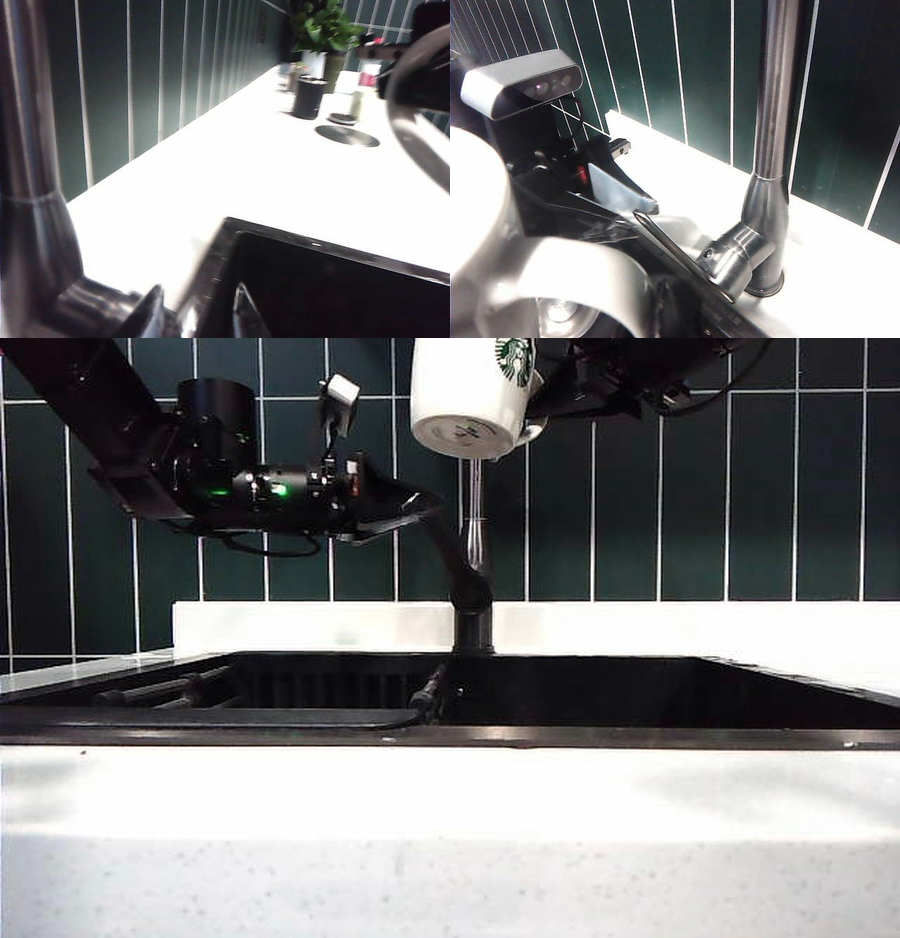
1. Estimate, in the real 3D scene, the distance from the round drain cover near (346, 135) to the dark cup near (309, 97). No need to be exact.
6 in
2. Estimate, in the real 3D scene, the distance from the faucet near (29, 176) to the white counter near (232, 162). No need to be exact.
18 in
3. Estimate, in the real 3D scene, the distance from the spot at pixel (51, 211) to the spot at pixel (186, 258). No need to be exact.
8 in
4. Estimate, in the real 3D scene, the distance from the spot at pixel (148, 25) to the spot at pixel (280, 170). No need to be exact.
12 in
